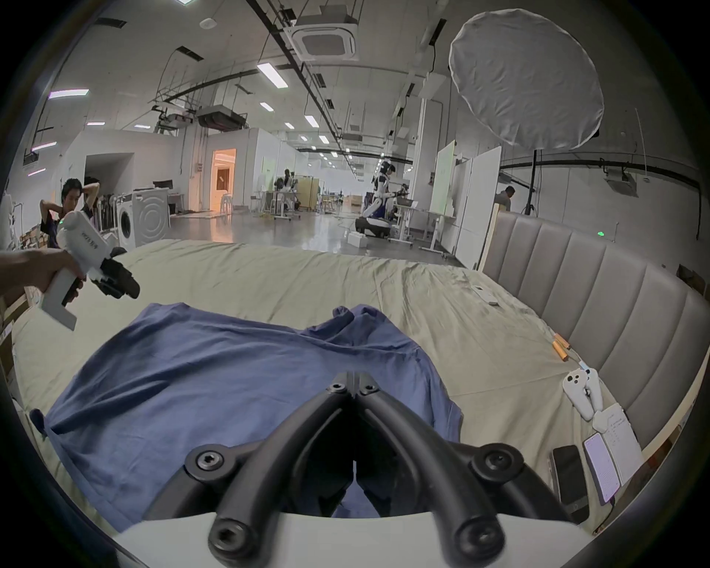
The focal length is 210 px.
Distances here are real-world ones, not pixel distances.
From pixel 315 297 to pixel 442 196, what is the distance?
12.464ft

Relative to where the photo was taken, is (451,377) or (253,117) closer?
(451,377)

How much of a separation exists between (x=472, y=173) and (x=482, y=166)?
369 mm

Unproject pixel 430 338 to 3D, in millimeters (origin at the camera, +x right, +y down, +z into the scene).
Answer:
(166, 118, 433)

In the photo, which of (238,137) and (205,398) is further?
(238,137)

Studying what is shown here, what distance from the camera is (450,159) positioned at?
10.222 feet

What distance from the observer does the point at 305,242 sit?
3.272 m

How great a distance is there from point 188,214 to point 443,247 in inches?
293.79

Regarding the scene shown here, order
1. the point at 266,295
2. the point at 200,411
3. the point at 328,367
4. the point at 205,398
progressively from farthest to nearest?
1. the point at 266,295
2. the point at 328,367
3. the point at 205,398
4. the point at 200,411

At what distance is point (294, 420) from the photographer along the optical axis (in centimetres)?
6.4

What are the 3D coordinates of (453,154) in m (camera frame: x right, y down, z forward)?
(1.736, -2.302, 2.995)

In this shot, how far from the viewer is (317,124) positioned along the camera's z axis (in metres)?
5.865

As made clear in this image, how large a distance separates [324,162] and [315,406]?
7.656 meters

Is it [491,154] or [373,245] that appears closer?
[491,154]

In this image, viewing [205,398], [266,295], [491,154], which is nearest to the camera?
[205,398]

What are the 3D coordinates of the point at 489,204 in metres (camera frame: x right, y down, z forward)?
(1.655, -0.988, 2.142)

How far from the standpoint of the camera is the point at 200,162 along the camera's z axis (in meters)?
5.147

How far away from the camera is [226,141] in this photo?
519.6 cm

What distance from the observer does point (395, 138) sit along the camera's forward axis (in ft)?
19.734

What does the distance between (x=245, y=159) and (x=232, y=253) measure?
691.1 centimetres

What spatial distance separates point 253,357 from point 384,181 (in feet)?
13.098

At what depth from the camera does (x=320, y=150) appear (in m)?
6.219

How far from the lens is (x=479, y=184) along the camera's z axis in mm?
2442
